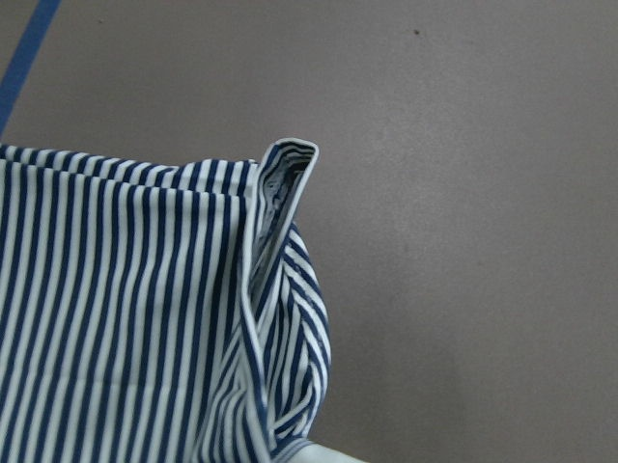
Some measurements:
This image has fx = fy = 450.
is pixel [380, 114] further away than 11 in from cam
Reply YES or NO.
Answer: NO
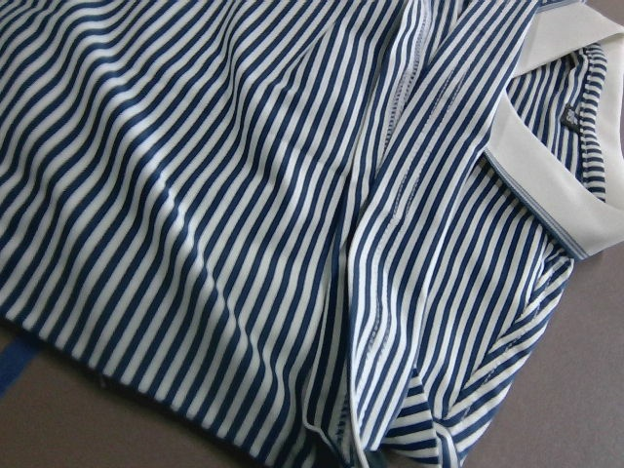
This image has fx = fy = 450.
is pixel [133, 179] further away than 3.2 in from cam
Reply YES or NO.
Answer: YES
